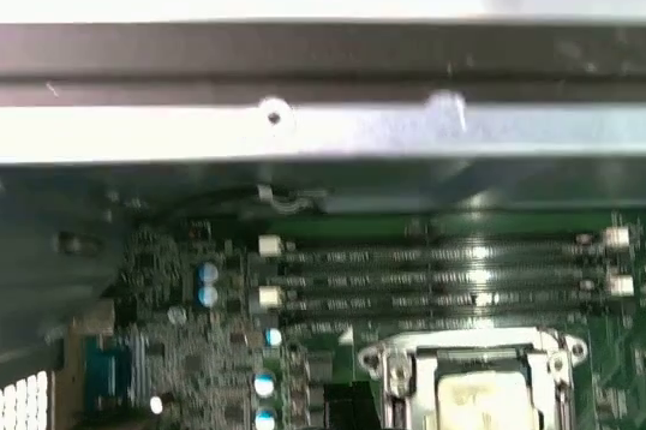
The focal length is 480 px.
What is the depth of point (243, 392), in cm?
20.1
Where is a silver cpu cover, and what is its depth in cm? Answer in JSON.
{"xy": [495, 384], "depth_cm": 19.9}
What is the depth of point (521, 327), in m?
0.21
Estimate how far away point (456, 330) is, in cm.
20.8
